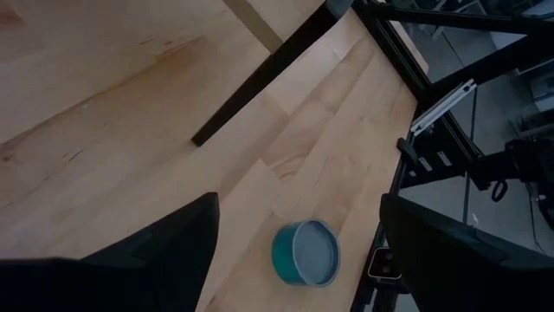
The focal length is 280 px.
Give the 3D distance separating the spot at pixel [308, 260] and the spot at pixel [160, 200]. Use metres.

about 0.149 m

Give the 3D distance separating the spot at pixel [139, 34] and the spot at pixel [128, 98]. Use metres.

about 0.071 m

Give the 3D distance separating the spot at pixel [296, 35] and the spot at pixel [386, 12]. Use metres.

about 0.518 m

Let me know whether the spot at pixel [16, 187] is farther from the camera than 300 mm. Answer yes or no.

no

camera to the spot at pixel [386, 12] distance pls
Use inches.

about 22.0 in

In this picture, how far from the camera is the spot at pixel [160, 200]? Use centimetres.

about 23.1 cm

